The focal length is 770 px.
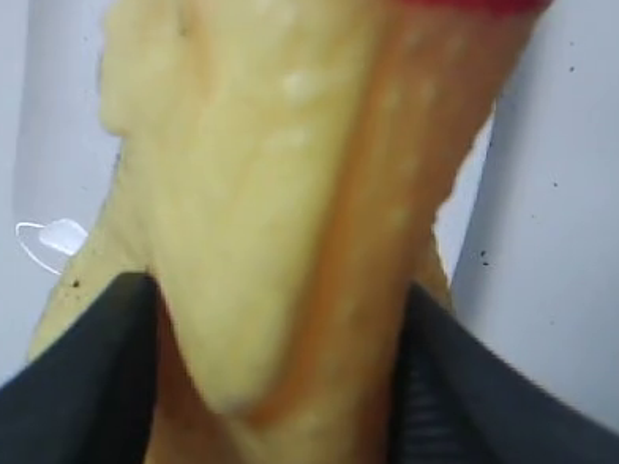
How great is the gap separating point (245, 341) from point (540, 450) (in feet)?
0.12

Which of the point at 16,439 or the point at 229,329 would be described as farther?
the point at 229,329

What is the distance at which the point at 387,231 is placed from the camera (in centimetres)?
9.1

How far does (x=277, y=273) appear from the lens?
0.09 metres

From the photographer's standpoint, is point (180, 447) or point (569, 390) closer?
point (180, 447)

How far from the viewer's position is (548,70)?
27.4cm

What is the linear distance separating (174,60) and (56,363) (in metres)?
0.04

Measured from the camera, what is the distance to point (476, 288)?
31.1 centimetres

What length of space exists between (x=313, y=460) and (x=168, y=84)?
0.05 m

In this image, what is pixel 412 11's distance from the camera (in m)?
0.08

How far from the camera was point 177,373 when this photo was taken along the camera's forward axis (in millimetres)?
111

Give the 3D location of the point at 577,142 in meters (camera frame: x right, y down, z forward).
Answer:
(0.093, -0.032, 0.278)

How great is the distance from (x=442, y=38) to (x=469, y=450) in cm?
4.1

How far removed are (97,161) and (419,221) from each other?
31.4 centimetres

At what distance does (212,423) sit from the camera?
10.9 cm

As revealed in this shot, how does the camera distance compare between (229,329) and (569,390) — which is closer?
(229,329)

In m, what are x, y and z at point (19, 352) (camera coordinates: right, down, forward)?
(-0.165, 0.069, 0.444)

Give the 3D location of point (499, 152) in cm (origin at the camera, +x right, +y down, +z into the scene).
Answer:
(7.0, -3.0, 29.0)

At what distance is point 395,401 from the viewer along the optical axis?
0.340 ft

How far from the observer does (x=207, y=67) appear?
0.281ft

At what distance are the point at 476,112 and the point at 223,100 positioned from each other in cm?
2.9

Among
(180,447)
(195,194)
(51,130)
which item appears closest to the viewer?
(195,194)

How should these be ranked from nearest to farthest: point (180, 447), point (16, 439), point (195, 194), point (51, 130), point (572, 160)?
1. point (16, 439)
2. point (195, 194)
3. point (180, 447)
4. point (572, 160)
5. point (51, 130)
